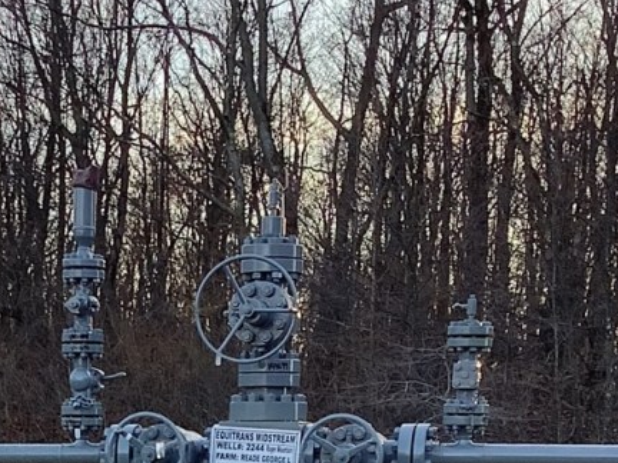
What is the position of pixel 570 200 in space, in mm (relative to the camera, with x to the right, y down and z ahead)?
(3764, -429, 22771)

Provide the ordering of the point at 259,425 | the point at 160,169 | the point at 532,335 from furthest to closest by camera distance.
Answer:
the point at 160,169 > the point at 532,335 > the point at 259,425

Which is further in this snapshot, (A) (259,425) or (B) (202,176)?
(B) (202,176)

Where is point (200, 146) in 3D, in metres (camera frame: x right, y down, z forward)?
(-1.78, -1.41, 24.90)

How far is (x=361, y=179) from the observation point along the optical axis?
23325mm

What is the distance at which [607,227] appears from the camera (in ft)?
74.2

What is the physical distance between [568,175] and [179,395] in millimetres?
6708

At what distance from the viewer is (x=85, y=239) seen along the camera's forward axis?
6615 millimetres

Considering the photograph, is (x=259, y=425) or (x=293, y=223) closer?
(x=259, y=425)

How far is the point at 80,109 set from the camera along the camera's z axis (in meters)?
25.7

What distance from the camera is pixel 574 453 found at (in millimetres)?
6068

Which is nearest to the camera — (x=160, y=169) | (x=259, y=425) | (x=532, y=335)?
(x=259, y=425)

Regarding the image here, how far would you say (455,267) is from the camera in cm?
2224

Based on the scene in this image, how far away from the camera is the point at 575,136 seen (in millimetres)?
23569

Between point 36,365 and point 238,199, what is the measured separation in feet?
13.7

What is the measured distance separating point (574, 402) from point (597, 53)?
6344 millimetres

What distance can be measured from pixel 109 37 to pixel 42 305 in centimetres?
475

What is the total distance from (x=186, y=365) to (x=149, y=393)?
71 centimetres

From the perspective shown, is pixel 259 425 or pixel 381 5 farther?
pixel 381 5

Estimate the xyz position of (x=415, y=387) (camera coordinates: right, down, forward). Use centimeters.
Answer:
(143, 213, 2069)

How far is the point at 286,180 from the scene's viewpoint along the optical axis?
23730 mm

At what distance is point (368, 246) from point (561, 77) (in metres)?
4.22

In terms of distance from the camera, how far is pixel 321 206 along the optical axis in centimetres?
2366
